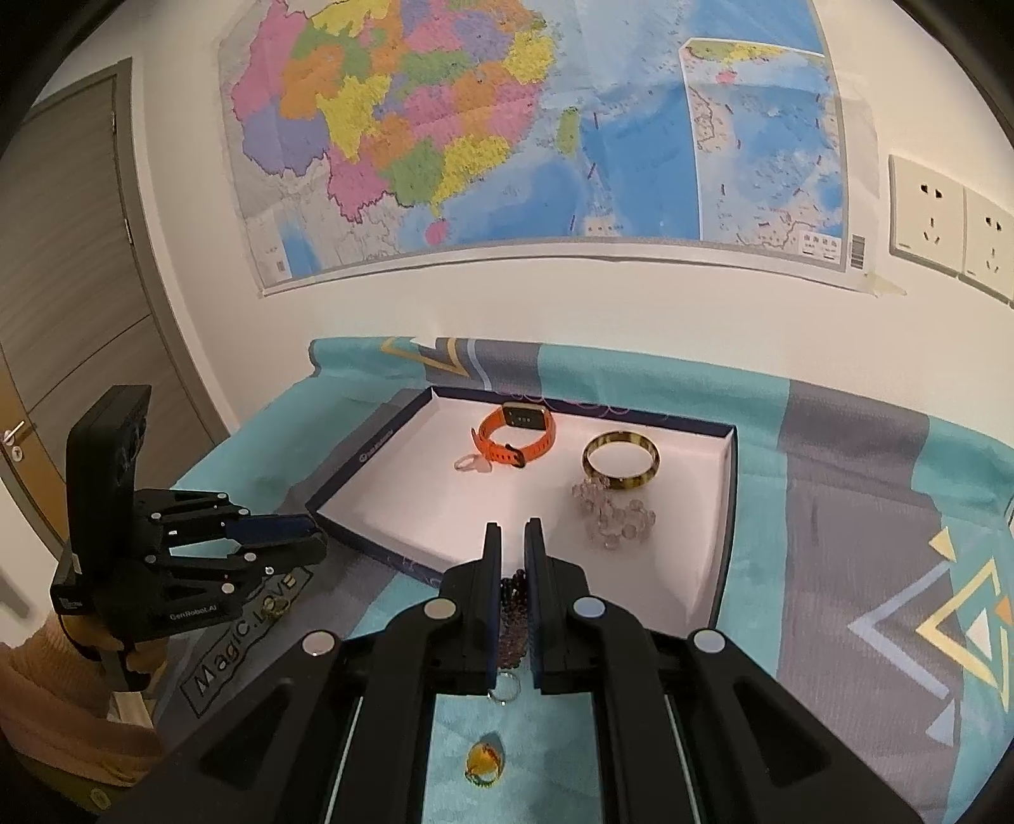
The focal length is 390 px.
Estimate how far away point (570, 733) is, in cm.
15.3
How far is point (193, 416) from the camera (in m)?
1.09
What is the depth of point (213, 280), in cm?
74.7
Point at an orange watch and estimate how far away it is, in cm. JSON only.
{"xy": [526, 416], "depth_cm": 34.7}
